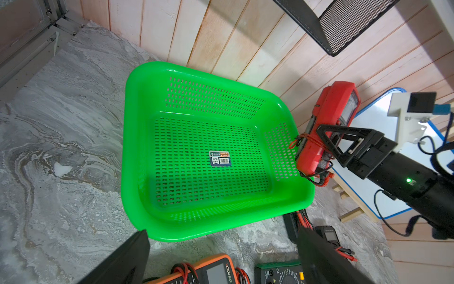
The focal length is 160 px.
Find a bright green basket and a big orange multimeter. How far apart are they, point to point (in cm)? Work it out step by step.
Bright green basket: pixel (193, 113), depth ≈ 37.1 cm
Big orange multimeter: pixel (215, 269), depth ≈ 24.6 cm
Gap in the image plane ≈ 25.7 cm
Depth gap = 37.1 - 24.6 = 12.5 cm
Distance = sqrt(gap in the image plane^2 + depth gap^2) = sqrt(25.7^2 + 12.5^2) = 28.6 cm
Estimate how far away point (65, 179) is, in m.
0.231
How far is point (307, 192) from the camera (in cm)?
33.6
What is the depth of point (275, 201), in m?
0.328
